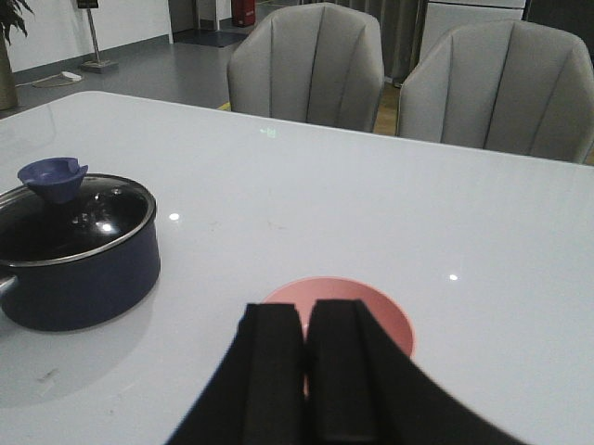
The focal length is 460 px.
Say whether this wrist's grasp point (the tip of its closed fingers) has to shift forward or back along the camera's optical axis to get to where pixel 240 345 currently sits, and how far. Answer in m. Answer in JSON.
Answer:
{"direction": "back", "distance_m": 0.024}

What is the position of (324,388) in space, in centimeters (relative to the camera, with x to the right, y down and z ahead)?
(0.5, 3.0, 7.9)

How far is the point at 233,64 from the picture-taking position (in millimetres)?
1346

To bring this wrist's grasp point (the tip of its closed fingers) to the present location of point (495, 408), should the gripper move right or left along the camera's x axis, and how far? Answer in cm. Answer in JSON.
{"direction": "right", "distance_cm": 16.2}

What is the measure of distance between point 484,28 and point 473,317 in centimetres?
96.0

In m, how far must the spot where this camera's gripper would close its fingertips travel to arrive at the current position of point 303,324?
0.29

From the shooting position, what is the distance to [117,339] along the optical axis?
431 millimetres

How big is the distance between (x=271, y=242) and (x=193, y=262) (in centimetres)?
10.1

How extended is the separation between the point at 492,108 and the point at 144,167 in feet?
2.93

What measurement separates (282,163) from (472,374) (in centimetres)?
47.1

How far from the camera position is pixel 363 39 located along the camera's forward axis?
1.26 m

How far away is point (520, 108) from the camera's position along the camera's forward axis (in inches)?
44.92

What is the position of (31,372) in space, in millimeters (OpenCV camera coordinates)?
(-226, 138, 396)

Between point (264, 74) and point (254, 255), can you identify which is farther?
point (264, 74)

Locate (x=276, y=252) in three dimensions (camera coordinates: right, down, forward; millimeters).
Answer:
(-22, 50, 558)

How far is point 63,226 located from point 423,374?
0.41m

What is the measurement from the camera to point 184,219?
0.62m

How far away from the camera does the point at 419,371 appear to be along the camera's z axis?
83 mm

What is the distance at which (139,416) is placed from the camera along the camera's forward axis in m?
0.36

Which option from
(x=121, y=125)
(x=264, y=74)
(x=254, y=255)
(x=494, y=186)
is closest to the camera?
(x=254, y=255)

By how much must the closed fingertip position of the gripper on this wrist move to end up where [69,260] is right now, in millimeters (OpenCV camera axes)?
(-192, 8, 269)

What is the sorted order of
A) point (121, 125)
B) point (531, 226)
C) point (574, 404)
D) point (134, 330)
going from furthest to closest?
point (121, 125)
point (531, 226)
point (134, 330)
point (574, 404)

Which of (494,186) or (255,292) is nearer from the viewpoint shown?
(255,292)

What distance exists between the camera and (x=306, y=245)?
573 millimetres

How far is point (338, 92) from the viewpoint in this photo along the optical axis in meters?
1.33

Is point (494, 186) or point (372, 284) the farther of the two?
point (494, 186)

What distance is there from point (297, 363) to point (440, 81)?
120.7 cm
